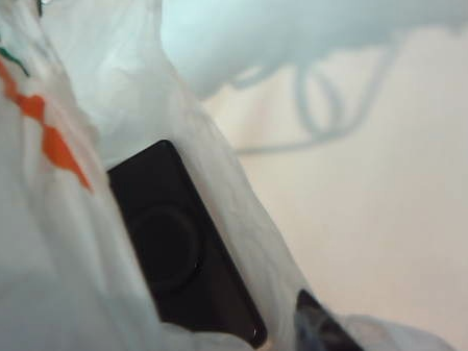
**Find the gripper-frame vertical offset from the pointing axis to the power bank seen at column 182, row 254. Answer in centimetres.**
13.5 cm down.

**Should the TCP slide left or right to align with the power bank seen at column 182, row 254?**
Right.

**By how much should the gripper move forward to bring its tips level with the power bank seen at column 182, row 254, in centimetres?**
Approx. 14.8 cm.

